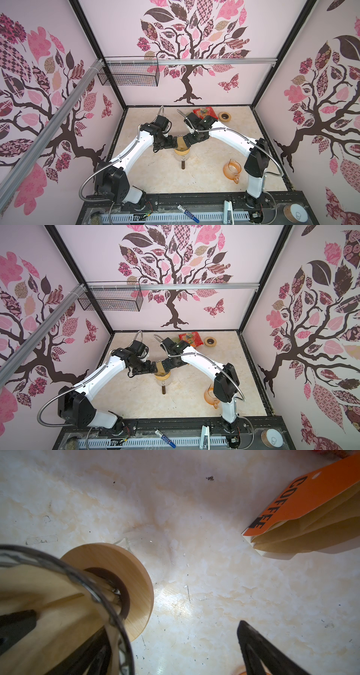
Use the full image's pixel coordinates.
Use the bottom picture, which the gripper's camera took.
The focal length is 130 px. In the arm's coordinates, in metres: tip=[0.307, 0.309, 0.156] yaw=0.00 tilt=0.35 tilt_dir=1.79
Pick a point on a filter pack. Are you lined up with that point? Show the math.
Filter pack: at (311, 508)
Spot straight below the gripper: (179, 575)
Error right in the picture ≈ 0.136 m
Error up in the picture ≈ 0.091 m
Picture right, in the arm's axes = (cos(yaw), sin(yaw)) = (cos(0.00), sin(0.00)) = (1.000, 0.000)
Picture up, in the arm's axes = (-sin(yaw), cos(yaw)) = (0.000, 1.000)
Move = error right · picture right + error up · picture up = 0.136 · (1.000, 0.000) + 0.091 · (0.000, 1.000) = (0.136, 0.091) m
Target = tip + move = (0.307, 0.309) + (0.136, 0.091) = (0.443, 0.400) m
Distance to move = √(0.136² + 0.091²) = 0.164 m
Lined up (within 0.02 m)? 0.164 ≥ 0.02, so no
